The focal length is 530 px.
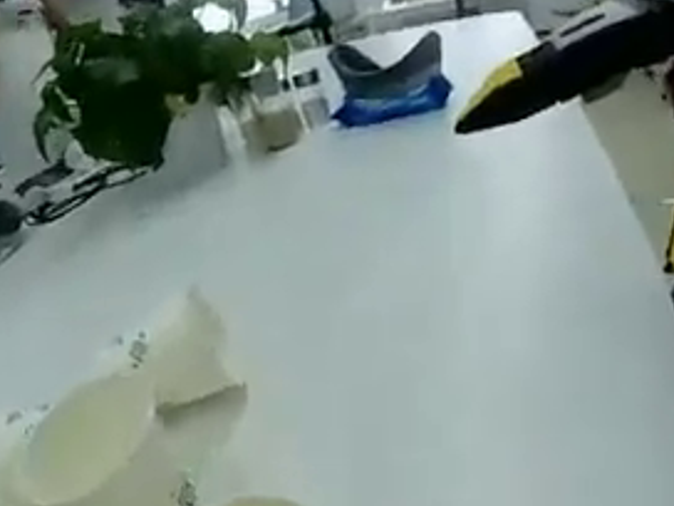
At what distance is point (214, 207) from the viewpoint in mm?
650

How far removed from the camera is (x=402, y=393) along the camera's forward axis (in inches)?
11.17

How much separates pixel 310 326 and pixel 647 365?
222 millimetres

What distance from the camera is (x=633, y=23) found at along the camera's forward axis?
0.219m

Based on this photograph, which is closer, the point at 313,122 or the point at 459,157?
the point at 459,157

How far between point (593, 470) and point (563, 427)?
0.029m

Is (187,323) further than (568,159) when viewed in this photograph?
No

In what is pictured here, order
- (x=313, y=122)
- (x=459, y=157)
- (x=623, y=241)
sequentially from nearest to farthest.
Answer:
(x=623, y=241) < (x=459, y=157) < (x=313, y=122)

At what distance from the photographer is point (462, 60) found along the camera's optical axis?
3.293 feet

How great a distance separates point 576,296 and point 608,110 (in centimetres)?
309.0

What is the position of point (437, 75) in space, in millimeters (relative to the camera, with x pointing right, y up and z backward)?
(143, 261, -733)

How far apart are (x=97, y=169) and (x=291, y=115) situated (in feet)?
1.821

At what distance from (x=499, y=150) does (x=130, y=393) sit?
460 mm

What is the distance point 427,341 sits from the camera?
31.5 centimetres

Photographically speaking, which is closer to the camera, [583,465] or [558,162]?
[583,465]

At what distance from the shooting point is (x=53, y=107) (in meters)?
0.675

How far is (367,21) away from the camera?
11.116 feet

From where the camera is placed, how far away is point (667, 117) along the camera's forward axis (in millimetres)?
2565

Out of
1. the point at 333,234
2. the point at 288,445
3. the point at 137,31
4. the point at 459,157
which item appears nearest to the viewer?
the point at 288,445

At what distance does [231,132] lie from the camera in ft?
3.182

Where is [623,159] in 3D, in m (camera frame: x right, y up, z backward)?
(1.364, 0.482, -2.256)

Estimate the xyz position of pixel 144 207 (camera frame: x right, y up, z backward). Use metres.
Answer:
(-0.287, 0.073, -0.754)

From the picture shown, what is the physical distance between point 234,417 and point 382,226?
0.224 m
